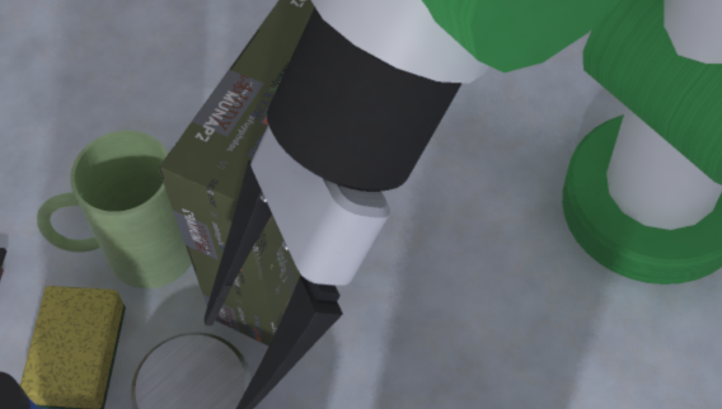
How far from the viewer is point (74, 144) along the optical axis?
0.89 m

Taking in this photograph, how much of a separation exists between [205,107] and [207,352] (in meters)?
0.19

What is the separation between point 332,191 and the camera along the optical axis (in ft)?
1.46

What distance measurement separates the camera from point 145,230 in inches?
29.26

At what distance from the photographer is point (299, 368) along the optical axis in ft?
2.54

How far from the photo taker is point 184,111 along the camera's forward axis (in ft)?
2.96

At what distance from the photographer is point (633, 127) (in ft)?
2.38

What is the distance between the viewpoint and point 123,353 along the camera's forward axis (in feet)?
2.57

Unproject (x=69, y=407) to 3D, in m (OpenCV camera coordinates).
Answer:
(-0.210, 0.146, 0.754)

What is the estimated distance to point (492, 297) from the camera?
799 millimetres

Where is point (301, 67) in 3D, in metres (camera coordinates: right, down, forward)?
(-0.024, -0.056, 0.437)

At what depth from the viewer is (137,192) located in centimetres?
82.0

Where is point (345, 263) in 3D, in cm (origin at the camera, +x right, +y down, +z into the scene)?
(-0.7, 2.5, 45.8)

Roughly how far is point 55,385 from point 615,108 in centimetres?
49.3
